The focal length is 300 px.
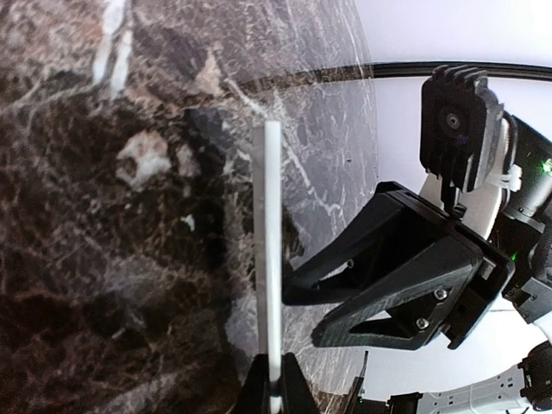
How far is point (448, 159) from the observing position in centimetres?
12.9

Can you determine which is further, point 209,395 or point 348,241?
point 348,241

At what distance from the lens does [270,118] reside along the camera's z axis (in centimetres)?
12.4

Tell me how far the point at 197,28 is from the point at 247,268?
8.5 cm

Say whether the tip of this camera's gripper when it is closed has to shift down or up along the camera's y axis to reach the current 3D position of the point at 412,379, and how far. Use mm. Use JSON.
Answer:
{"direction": "down", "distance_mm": 407}

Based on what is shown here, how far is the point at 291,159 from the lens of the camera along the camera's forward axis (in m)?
0.145

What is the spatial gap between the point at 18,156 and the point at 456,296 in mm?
171

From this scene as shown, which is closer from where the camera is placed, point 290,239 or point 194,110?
point 194,110

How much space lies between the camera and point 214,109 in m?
0.088

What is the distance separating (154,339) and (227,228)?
0.043 meters

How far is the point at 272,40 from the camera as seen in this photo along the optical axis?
0.406 ft

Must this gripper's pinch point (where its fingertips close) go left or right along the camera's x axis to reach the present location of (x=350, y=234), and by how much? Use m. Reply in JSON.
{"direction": "right", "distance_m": 0.038}

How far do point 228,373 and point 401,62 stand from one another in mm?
802

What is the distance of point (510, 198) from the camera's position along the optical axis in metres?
0.156

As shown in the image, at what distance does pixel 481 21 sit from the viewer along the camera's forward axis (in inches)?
16.67

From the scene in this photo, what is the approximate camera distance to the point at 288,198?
5.66 inches

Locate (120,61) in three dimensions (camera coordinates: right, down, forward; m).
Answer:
(-0.033, -0.033, 0.055)

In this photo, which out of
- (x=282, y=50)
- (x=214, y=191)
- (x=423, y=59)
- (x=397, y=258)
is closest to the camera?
(x=214, y=191)

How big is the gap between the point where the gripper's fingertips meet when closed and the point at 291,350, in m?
0.072

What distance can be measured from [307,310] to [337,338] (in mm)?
66

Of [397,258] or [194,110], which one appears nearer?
[194,110]

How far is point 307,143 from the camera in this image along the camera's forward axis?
16.9 centimetres

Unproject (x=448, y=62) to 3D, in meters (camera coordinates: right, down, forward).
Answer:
(0.467, -0.379, 0.609)

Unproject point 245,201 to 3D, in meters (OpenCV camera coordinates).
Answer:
(-0.008, -0.002, 0.107)

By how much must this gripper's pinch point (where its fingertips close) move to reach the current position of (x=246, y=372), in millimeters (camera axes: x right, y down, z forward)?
(-12, 14, 17)

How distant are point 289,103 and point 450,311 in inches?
5.84

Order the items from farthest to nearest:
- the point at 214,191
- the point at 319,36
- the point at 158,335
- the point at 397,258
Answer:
the point at 319,36
the point at 397,258
the point at 214,191
the point at 158,335
